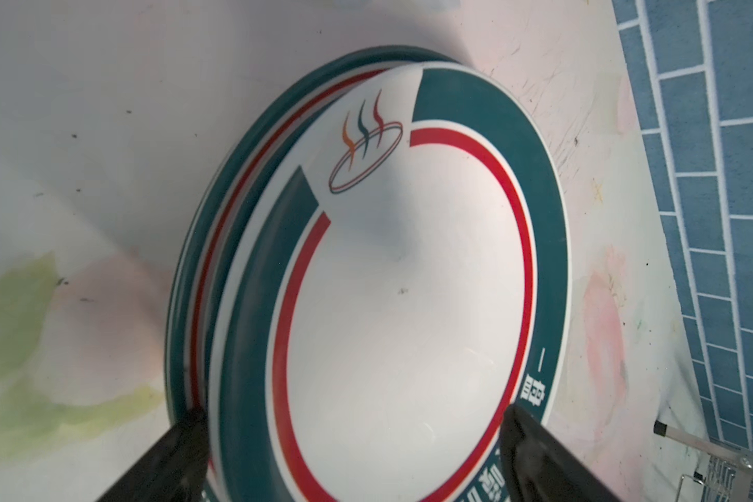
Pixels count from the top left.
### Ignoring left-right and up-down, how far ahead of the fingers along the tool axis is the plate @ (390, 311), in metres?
I'd say 0.045 metres.

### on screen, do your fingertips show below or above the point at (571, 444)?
The fingertips appear above the point at (571, 444) in the photo.

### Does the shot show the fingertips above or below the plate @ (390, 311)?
In the shot, the fingertips are below the plate @ (390, 311).

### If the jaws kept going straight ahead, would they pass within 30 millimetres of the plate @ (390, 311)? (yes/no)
yes

